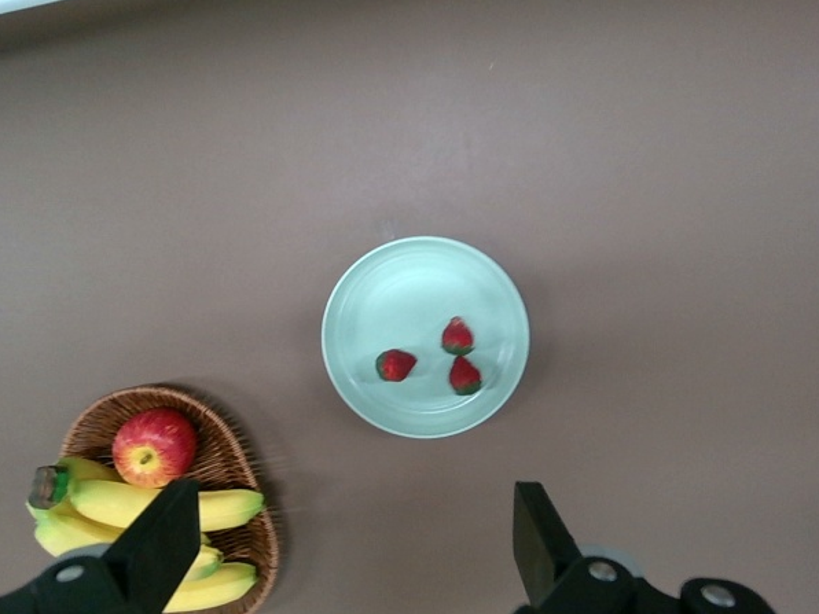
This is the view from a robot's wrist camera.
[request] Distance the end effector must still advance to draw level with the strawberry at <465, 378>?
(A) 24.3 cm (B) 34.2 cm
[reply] (B)
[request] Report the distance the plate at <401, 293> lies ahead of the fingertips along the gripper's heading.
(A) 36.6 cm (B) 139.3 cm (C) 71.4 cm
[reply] (A)
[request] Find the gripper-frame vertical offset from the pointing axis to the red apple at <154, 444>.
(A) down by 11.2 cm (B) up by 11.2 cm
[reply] (A)
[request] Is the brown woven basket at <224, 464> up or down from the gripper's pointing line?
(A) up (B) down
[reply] (B)
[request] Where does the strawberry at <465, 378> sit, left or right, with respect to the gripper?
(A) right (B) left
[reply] (A)
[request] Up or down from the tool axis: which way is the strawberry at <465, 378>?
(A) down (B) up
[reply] (A)
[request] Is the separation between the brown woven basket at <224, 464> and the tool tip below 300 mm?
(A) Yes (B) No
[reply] (B)
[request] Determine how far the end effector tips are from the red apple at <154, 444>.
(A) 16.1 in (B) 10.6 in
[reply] (A)
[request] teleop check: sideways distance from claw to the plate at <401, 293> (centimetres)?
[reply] Right by 2.0 cm
